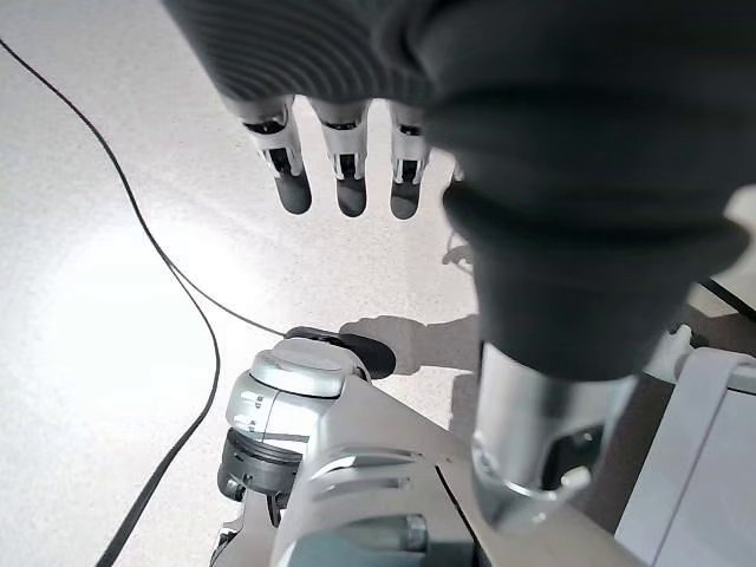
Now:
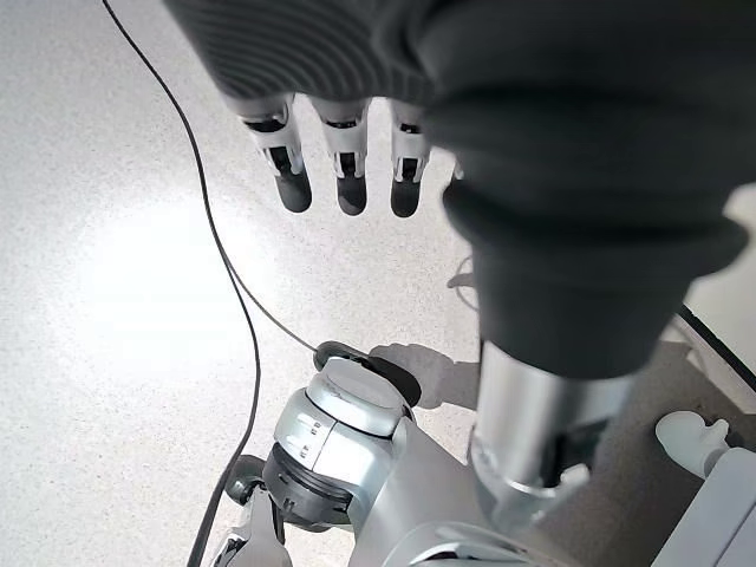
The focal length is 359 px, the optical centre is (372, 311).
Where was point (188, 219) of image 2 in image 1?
[124, 234]
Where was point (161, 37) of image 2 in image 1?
[54, 52]
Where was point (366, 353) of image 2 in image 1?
[336, 332]
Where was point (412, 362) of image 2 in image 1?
[383, 332]
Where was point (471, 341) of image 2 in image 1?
[436, 302]
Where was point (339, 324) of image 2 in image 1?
[302, 309]
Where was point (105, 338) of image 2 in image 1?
[66, 371]
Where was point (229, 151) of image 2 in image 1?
[151, 156]
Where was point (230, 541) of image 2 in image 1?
[222, 535]
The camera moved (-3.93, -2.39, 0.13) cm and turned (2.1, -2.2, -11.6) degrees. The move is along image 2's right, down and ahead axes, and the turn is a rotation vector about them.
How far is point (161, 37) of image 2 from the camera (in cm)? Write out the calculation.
Same point in image 1: (54, 52)
Lens distortion: small
Corrected for the turn = (54, 52) rotated by (-2.1, 2.2, 11.6) degrees = (139, 25)
Shift in x = 139 - 161 = -22 px
Pixels from centre = 139 - 372 = -233 px
Depth = (focal length * move right - pixels from centre * move ahead) / shift = (359 * (-3.93) - (-233) * 0.13) / (-22) = (-1410.87 - (-30.29)) / (-22) = -1380.58 / (-22) = 62.8 cm
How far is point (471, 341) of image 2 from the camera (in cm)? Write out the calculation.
Same point in image 1: (436, 302)
Lens distortion: small
Corrected for the turn = (436, 302) rotated by (-2.1, 2.2, 11.6) degrees = (449, 330)
Shift in x = 449 - 471 = -22 px
Pixels from centre = 449 - 372 = 77 px
Depth = (focal length * move right - pixels from centre * move ahead) / shift = (359 * (-3.93) - 77 * 0.13) / (-22) = (-1410.87 - 10.01) / (-22) = -1420.88 / (-22) = 64.6 cm
